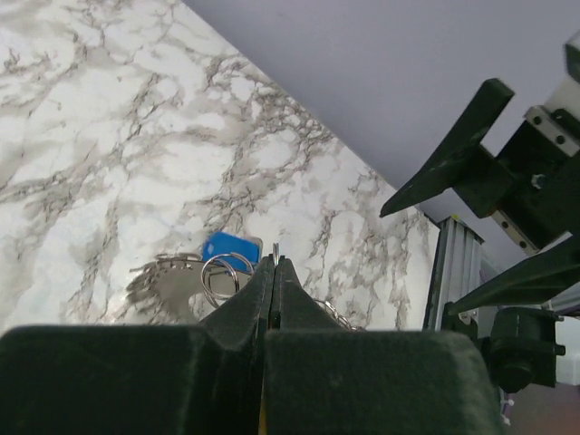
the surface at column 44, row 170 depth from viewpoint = 343 mm
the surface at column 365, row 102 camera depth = 617 mm
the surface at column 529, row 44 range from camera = 482 mm
